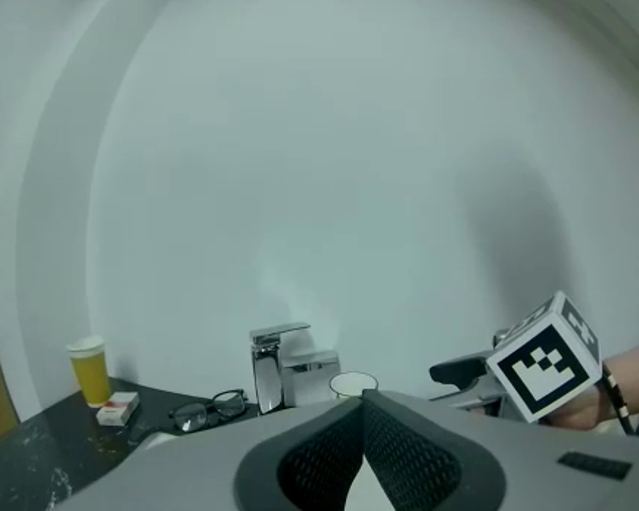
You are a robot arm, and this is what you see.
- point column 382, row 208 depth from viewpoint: 41 centimetres
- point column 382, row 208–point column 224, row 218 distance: 31 centimetres
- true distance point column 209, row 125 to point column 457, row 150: 53 centimetres
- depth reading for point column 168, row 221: 45 centimetres
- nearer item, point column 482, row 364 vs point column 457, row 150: Point column 482, row 364
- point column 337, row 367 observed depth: 40 centimetres
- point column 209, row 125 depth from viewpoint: 46 centimetres
